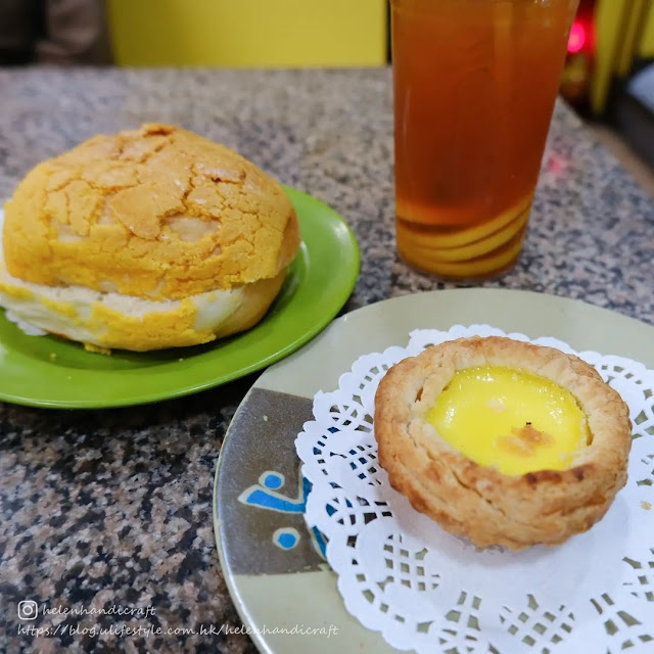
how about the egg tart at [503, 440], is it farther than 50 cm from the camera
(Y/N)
N
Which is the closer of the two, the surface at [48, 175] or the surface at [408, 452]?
the surface at [408, 452]
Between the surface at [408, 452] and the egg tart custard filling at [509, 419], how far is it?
3 cm
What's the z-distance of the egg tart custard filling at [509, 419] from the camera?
27 cm
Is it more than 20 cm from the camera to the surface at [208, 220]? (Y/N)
Y
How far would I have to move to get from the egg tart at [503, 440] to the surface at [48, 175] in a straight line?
19 cm
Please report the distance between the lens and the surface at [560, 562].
26 cm
